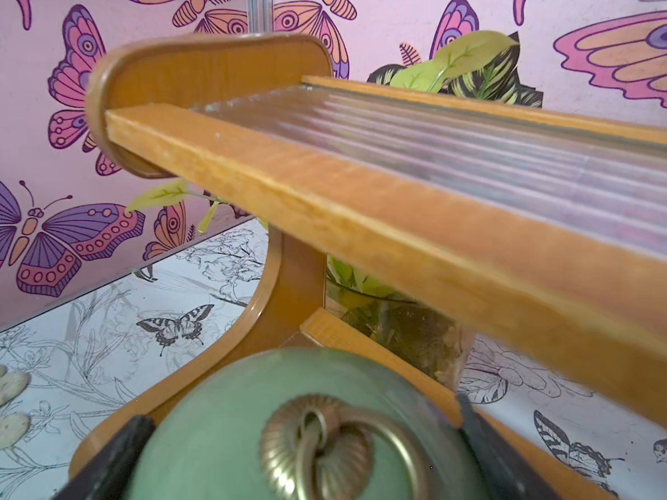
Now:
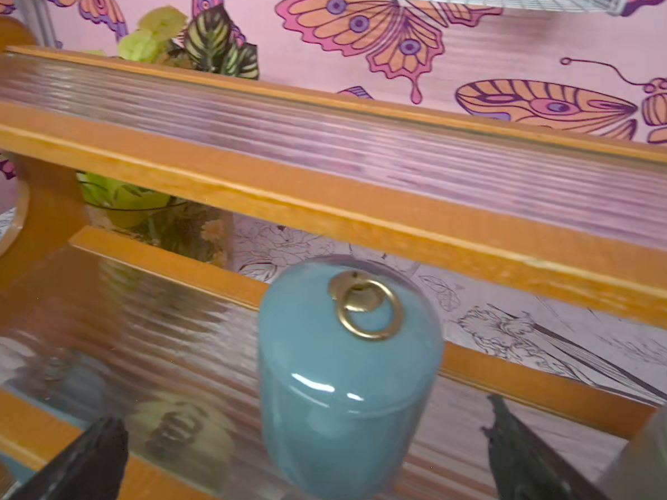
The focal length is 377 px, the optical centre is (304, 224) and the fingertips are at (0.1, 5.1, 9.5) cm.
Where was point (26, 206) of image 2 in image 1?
[273, 282]
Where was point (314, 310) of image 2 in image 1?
out of view
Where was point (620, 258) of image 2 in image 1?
out of view
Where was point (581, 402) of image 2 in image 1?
out of view
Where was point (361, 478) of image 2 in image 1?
out of view
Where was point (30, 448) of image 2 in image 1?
out of view
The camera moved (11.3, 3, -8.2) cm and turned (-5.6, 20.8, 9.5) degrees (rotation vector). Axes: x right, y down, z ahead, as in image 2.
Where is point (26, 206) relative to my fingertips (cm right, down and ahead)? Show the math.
In image 1: (273, 282)
Lens distortion: small
Corrected for the turn = (273, 282) rotated by (5.6, -20.8, -9.5) degrees = (134, 265)
Disparity in x = 134 - 26 = 108 px
Pixels from centre = 134 - 304 = -170 px
Depth = (focal length * move right - pixels from centre * move ahead) / disparity = (377 * 11.3 - (-170) * (-8.2)) / 108 = (4260.1 - 1394) / 108 = 2866.1 / 108 = 26.5 cm
Right of the camera ≈ -19.5 cm
Down from the camera ≈ -1.1 cm
From the fingertips = (right, down, depth) - fingertips = (-19.5, -1.1, 26.5) - (0.1, 5.1, 9.5) = (-19.6, -6.2, 17.0) cm
Between the fingers? no
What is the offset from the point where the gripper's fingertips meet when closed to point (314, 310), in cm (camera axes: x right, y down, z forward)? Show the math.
In image 1: out of view, so can't triangulate
Depth by eye ≈ 15.2 cm
Right of the camera ≈ 0.4 cm
Down from the camera ≈ 3.2 cm
From the fingertips = (right, down, depth) - fingertips = (0.4, 3.2, 15.2) - (0.1, 5.1, 9.5) = (0.3, -1.9, 5.7) cm
Between the fingers? no
